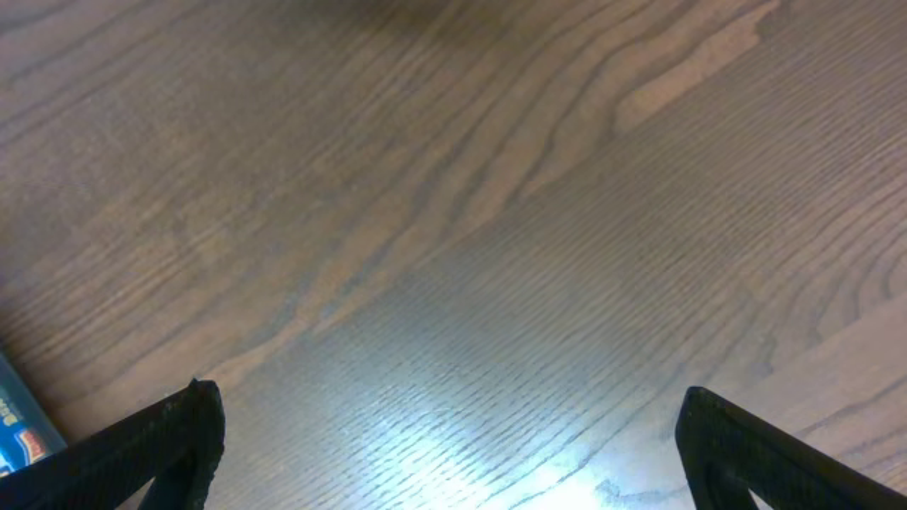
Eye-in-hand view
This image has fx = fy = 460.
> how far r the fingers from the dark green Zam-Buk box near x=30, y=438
approx. 306 millimetres
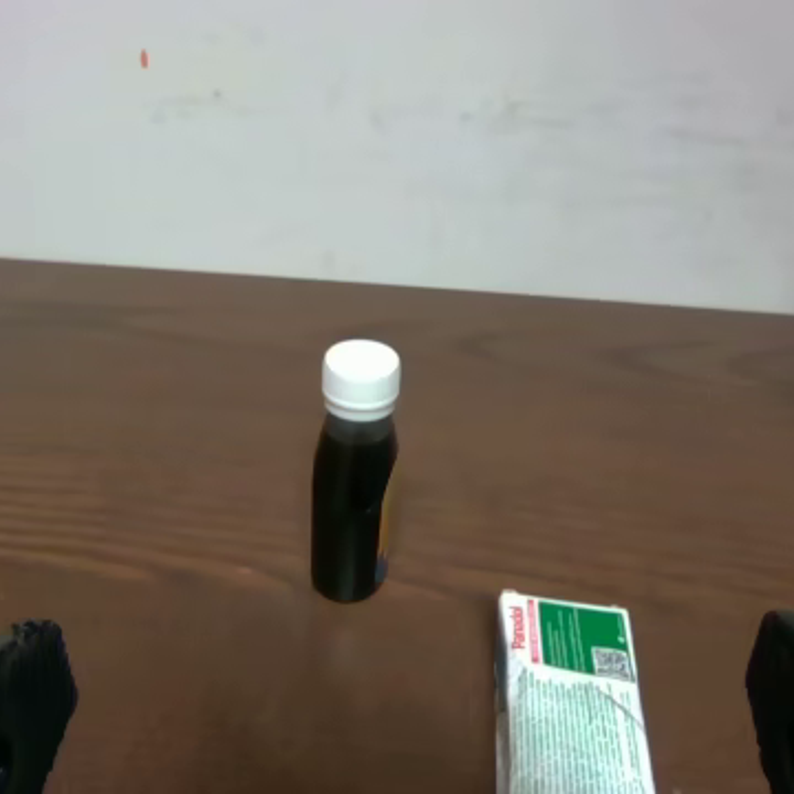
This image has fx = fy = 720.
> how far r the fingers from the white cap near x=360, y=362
approx. 181 millimetres
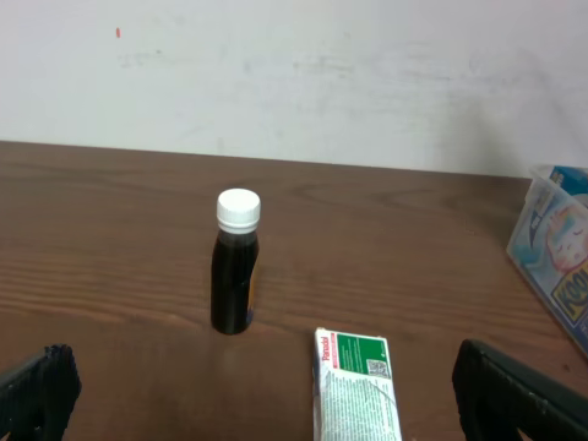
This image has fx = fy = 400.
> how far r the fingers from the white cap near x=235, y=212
approx. 177 millimetres
